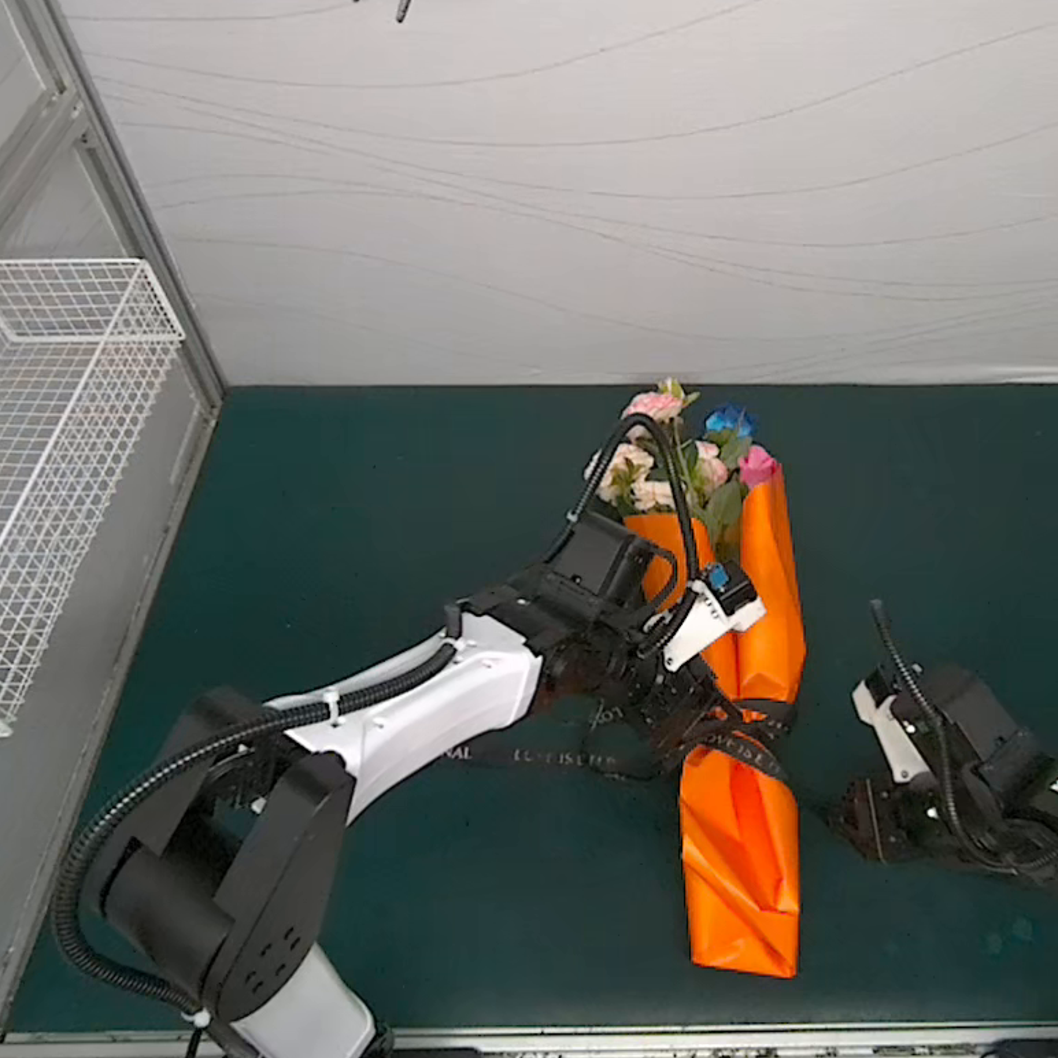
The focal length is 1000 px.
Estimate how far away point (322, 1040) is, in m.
0.611
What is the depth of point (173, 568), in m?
1.071
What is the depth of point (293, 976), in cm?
48.9
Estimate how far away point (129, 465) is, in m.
0.739
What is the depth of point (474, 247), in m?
1.094
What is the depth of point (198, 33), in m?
0.923
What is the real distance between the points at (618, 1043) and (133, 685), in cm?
57.6
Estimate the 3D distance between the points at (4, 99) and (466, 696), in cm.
72.1
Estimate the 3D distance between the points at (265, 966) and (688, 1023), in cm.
44.8
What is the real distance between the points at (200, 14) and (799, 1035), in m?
1.018
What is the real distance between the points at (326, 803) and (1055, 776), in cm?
44.5
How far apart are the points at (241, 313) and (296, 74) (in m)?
0.324
